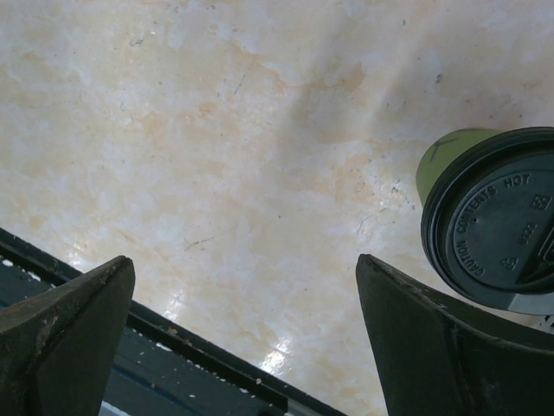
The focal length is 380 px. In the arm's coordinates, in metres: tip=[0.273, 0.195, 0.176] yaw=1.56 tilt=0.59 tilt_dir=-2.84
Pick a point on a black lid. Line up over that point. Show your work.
Black lid: at (523, 244)
Where the gripper would land: (288, 175)
Gap right in the image ≈ 0.120 m
Gap up in the image ≈ -0.001 m
Image right, in the arm's axes = (cos(yaw), sin(yaw)) = (cos(1.56), sin(1.56)) = (0.011, 1.000)
Image up, in the arm's axes = (-sin(yaw), cos(yaw)) = (-1.000, 0.011)
Move = gap right × image right + gap up × image up = 0.120 × (0.011, 1.000) + (-0.001) × (-1.000, 0.011) = (0.002, 0.120) m
Target = tip + move = (0.273, 0.195) + (0.002, 0.120) = (0.275, 0.315) m
Length of the move = √(0.002² + 0.120²) = 0.120 m
Already lined up (within 0.02 m)? 0.120 ≥ 0.02, so no
